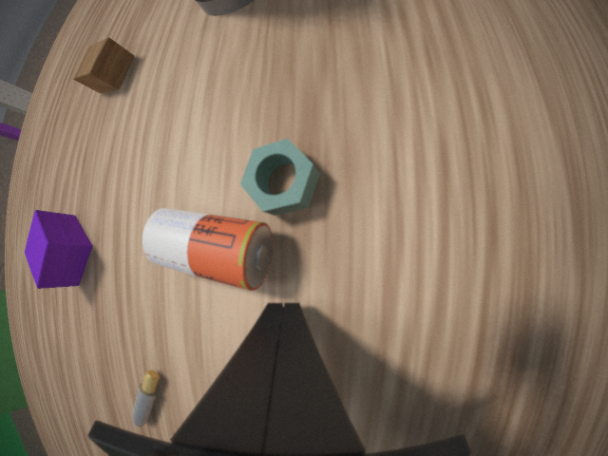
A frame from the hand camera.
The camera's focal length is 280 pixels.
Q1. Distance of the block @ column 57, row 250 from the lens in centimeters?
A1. about 12.1 cm

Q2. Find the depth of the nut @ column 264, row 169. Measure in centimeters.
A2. about 11.1 cm

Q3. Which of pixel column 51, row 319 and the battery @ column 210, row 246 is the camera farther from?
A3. pixel column 51, row 319

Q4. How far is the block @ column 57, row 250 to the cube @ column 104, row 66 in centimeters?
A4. about 12.6 cm

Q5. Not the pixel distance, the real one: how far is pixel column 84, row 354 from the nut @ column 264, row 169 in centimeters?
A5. about 19.5 cm

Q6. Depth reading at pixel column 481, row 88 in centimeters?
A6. about 9.6 cm

